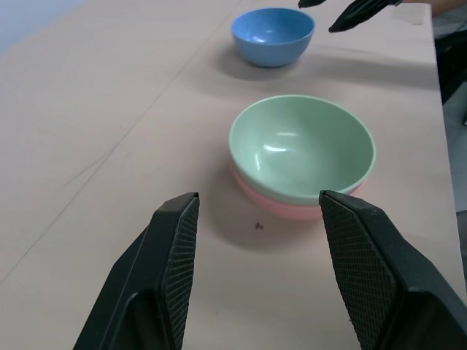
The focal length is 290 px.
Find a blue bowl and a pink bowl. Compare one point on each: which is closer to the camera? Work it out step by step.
Blue bowl: pixel (273, 35), depth ≈ 49.8 cm
Pink bowl: pixel (284, 207), depth ≈ 24.7 cm
Comparison: 24.7 < 49.8
Answer: pink bowl
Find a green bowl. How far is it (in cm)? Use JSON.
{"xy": [301, 149], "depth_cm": 33.0}
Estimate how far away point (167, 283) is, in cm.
6.2
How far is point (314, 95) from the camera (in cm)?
40.7
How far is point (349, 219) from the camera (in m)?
0.078
